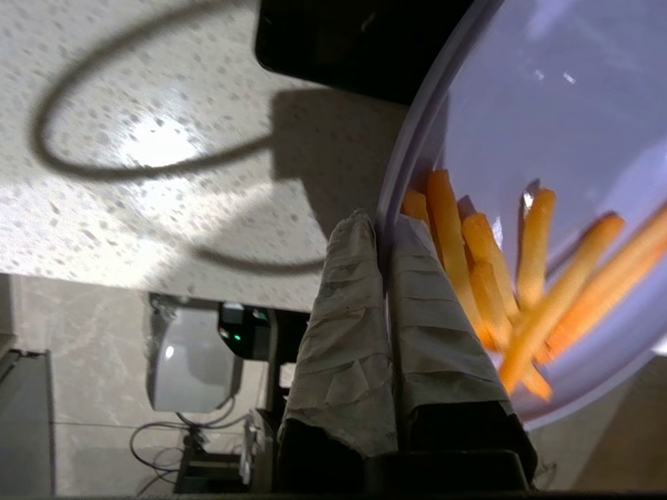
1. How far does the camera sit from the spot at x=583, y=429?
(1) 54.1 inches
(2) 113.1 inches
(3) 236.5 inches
(1) 54.1 inches
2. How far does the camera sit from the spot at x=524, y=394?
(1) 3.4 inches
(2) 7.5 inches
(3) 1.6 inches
(2) 7.5 inches
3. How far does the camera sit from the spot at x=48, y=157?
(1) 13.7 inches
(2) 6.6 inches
(2) 6.6 inches
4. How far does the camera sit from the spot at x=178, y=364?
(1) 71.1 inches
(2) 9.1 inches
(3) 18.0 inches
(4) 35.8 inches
(4) 35.8 inches
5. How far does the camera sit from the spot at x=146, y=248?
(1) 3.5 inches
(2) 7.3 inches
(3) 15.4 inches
(2) 7.3 inches
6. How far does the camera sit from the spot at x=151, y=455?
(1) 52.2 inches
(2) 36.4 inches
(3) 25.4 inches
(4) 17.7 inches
(1) 52.2 inches
